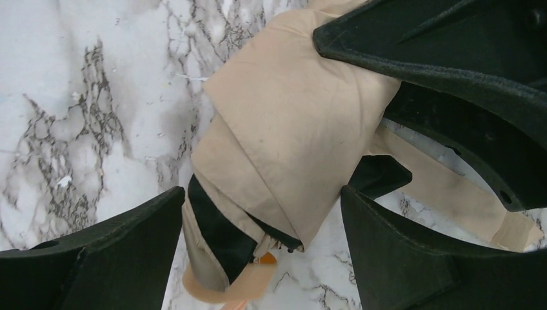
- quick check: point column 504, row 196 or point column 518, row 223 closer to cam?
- Point column 504, row 196
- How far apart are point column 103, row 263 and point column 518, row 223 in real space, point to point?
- 25.3 cm
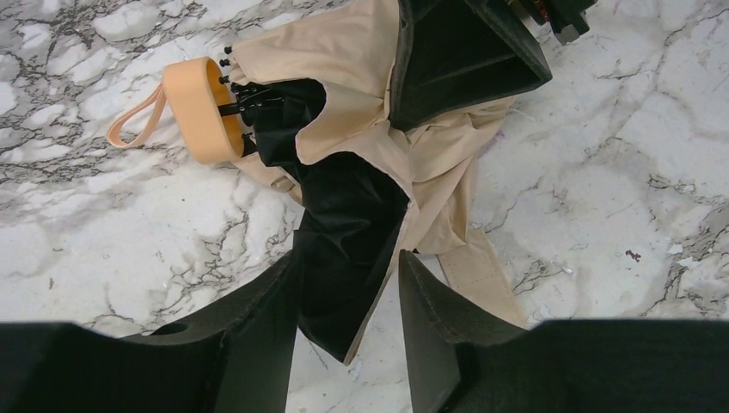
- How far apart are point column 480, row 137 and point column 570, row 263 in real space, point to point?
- 9.6 cm
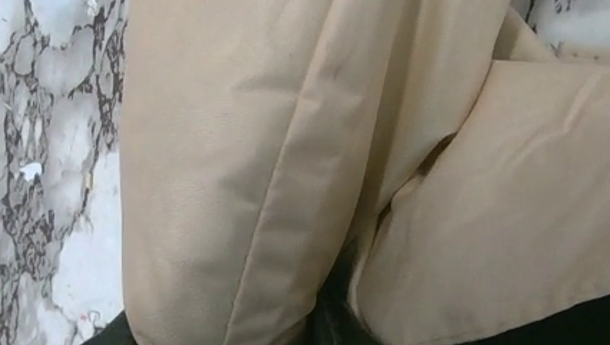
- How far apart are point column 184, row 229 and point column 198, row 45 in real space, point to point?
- 2.9 cm
